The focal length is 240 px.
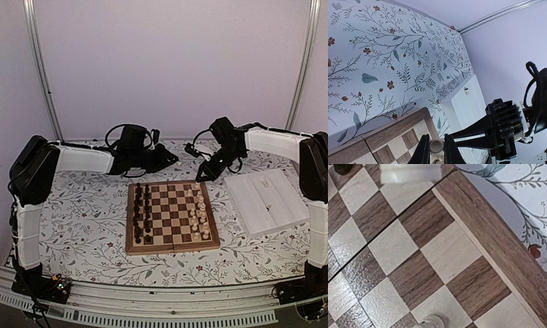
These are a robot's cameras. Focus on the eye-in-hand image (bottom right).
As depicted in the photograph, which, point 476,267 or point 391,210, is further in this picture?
point 391,210

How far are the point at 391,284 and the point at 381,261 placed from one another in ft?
0.06

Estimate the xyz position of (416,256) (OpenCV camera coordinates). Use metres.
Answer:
(-0.014, 0.007, 0.163)

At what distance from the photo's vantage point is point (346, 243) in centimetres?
18.3

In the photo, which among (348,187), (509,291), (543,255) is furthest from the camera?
(348,187)

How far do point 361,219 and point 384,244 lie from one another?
0.097ft

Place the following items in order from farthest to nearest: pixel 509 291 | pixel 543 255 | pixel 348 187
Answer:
pixel 348 187 > pixel 543 255 > pixel 509 291

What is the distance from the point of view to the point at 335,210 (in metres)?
0.19

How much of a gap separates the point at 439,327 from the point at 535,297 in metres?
0.06

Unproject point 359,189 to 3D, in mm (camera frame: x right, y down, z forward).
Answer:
(-63, -45, 187)

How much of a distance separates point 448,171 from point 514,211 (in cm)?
5.7

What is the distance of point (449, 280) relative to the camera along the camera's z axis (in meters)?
0.15

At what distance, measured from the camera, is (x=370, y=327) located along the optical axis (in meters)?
0.17

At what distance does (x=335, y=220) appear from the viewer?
0.622 feet

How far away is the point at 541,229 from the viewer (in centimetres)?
16.5

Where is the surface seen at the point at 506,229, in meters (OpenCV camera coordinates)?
(0.043, -0.011, 0.148)

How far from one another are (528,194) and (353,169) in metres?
0.14

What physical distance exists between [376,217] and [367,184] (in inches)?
1.20

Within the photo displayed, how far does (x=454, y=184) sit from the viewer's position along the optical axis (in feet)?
0.53

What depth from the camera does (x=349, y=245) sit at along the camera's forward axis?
0.18 m

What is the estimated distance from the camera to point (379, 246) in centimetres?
17.3

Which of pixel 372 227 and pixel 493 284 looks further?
pixel 372 227

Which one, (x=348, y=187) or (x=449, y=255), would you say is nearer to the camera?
(x=449, y=255)
